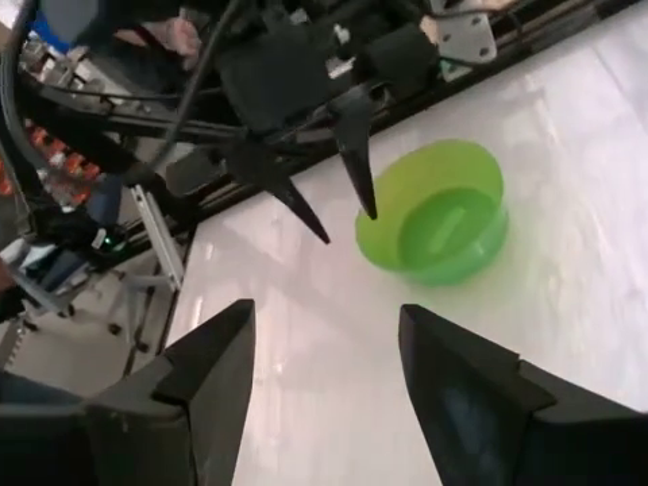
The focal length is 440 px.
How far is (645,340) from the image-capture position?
255 mm

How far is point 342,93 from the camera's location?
0.252 meters

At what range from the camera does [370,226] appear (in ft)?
1.255

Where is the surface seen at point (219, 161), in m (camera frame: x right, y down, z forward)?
(-0.070, -0.054, 0.286)

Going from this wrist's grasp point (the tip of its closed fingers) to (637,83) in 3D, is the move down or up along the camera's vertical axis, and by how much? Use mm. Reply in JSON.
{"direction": "up", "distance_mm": 141}

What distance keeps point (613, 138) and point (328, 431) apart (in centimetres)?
30.4

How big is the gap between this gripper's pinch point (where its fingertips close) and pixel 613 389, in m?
0.218

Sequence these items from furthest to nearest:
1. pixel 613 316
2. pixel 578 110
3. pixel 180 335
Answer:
pixel 180 335 > pixel 578 110 > pixel 613 316

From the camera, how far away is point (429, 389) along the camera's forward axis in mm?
89

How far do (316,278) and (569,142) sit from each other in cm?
24.2

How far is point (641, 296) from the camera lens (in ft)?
0.878

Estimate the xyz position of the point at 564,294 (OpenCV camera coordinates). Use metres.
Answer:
(0.153, 0.033, 0.292)

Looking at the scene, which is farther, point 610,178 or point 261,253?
point 261,253

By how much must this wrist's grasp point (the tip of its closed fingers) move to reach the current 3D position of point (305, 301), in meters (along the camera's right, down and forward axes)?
(-0.020, 0.038, 0.316)

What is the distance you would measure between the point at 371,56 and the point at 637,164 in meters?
0.202

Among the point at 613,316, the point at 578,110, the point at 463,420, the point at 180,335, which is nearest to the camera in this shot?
the point at 463,420

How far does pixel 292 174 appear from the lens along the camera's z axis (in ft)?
1.811

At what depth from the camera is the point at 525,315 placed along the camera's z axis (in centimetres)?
29.9

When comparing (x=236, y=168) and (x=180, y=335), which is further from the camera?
(x=180, y=335)

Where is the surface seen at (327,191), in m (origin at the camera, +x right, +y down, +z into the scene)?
(0.002, -0.059, 0.500)

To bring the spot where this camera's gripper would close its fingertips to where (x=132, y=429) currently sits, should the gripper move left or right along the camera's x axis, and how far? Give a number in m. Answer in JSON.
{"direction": "left", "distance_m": 0.019}

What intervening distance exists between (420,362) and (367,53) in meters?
0.214

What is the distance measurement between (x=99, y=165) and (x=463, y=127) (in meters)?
0.411

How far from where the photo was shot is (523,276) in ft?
1.036

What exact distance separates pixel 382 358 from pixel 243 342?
0.883 feet

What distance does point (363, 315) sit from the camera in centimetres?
37.7

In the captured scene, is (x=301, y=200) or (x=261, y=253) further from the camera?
(x=261, y=253)
